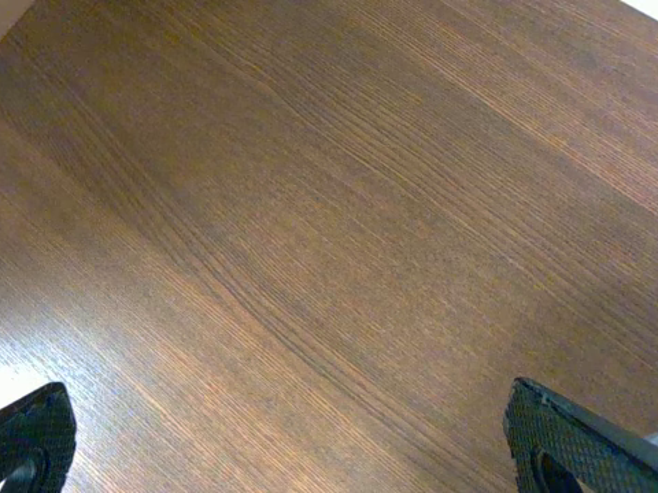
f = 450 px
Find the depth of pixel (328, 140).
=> About 0.394 m
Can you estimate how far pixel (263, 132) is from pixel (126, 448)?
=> About 0.295 m
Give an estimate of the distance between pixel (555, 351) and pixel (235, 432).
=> About 0.262 m
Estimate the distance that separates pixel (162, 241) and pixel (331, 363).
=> About 0.180 m
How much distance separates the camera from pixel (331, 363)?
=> About 0.362 m
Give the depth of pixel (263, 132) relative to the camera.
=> About 0.398 m
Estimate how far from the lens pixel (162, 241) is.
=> About 0.383 m
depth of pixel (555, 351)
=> About 0.360 m
